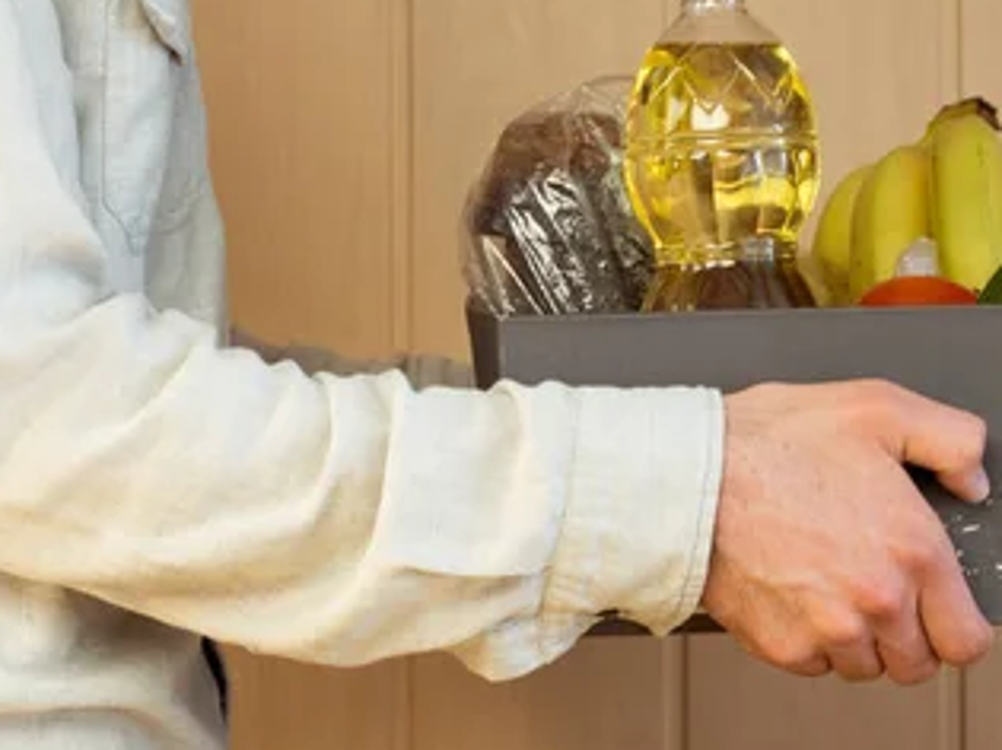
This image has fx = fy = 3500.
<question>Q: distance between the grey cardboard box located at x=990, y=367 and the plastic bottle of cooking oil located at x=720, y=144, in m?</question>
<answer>Approximately 0.18 m</answer>
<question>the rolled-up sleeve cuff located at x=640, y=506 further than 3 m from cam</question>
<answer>No</answer>
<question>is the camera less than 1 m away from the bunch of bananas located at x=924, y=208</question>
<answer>No</answer>
